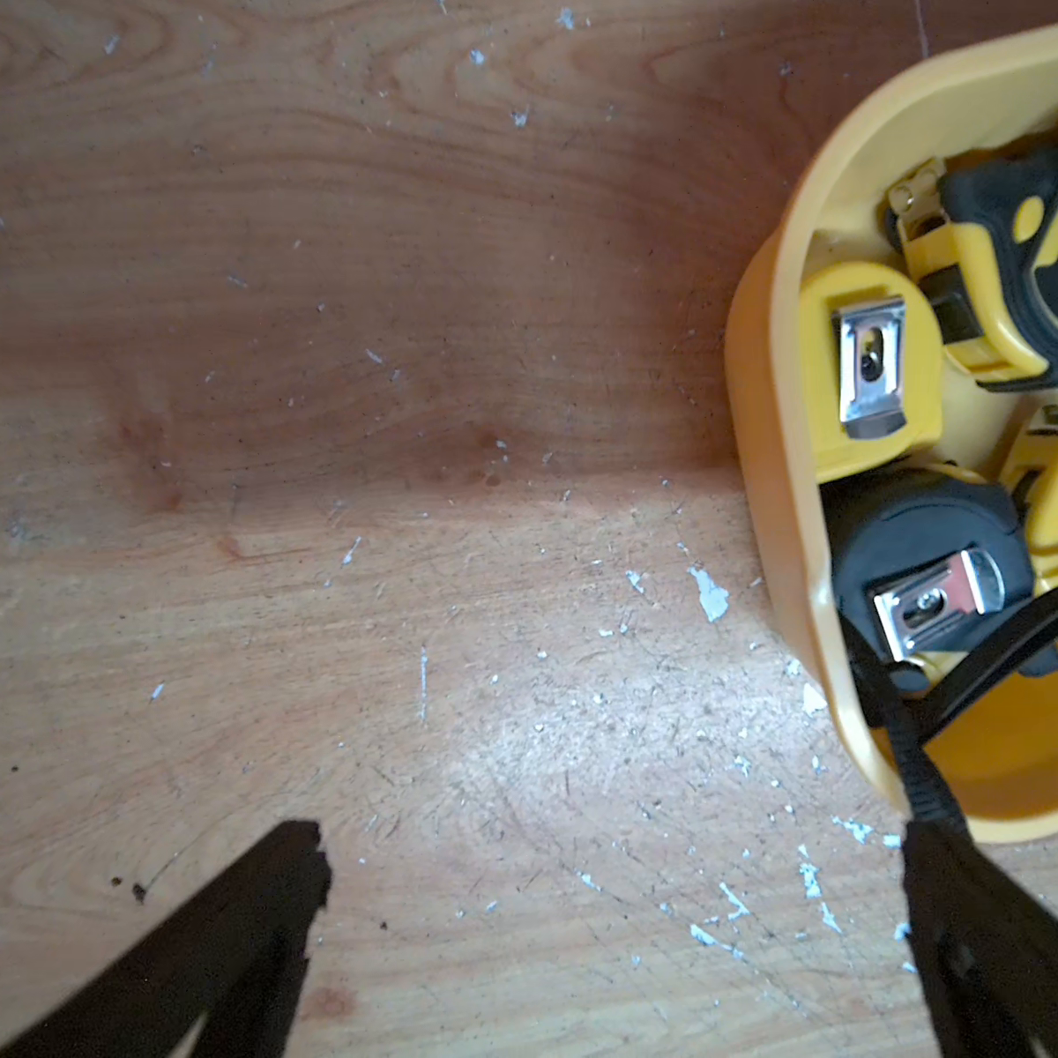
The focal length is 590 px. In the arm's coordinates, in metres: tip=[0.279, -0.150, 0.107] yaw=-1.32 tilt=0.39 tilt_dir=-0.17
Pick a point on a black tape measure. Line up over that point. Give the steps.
Black tape measure: pixel (1038, 262)
Going straight down, the gripper lands at: (551, 652)
Gap right in the image ≈ 0.122 m
Gap up in the image ≈ 0.103 m
Image right, in the arm's axes = (cos(yaw), sin(yaw)) = (cos(-1.32), sin(-1.32)) = (0.248, -0.969)
Image up, in the arm's axes = (-sin(yaw), cos(yaw)) = (0.969, 0.248)
Move = gap right × image right + gap up × image up = 0.122 × (0.248, -0.969) + 0.103 × (0.969, 0.248) = (0.130, -0.093) m
New position = tip + move = (0.279, -0.150) + (0.130, -0.093) = (0.409, -0.243) m
Length of the move = √(0.130² + (-0.093)²) = 0.160 m
Lined up to begin with (within 0.02 m)? 0.160 ≥ 0.02, so no
